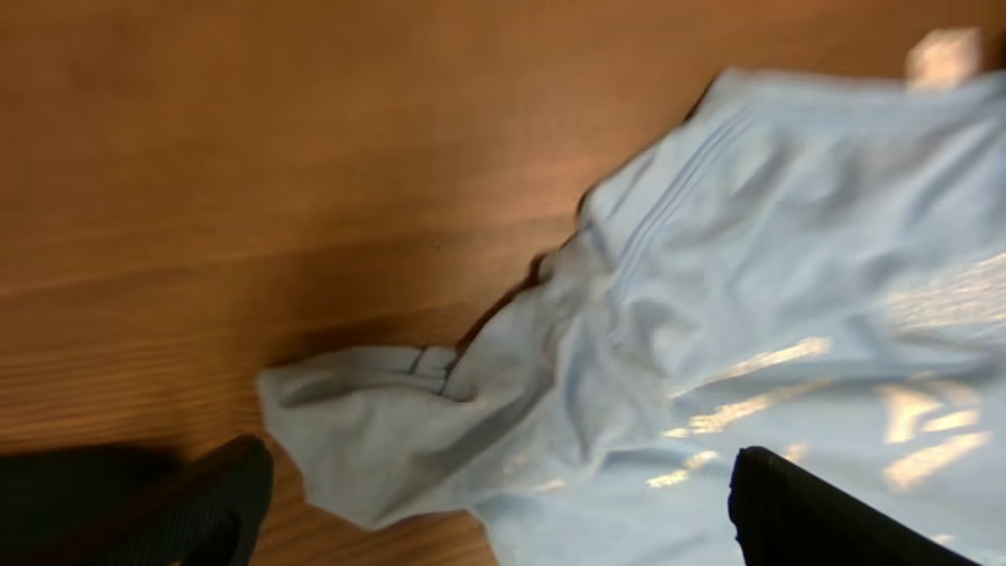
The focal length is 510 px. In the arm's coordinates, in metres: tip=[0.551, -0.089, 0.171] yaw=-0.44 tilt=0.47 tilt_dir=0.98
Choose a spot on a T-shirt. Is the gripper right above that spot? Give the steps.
T-shirt: at (755, 316)
Where the gripper would land: (478, 354)
Offset right in the picture ≈ 0.144 m
Offset up in the picture ≈ 0.019 m
Picture right, in the arm's axes = (cos(yaw), sin(yaw)) = (cos(-0.44), sin(-0.44)) = (0.905, -0.426)
Picture up, in the arm's axes = (-sin(yaw), cos(yaw)) = (0.426, 0.905)
Move = offset right · picture right + offset up · picture up = 0.144 · (0.905, -0.426) + 0.019 · (0.426, 0.905) = (0.138, -0.044) m
Goal = tip + move = (0.551, -0.089) + (0.138, -0.044) = (0.689, -0.133) m
Length of the move = √(0.138² + (-0.044)²) = 0.145 m
Lined up (within 0.02 m)? 0.145 ≥ 0.02, so no
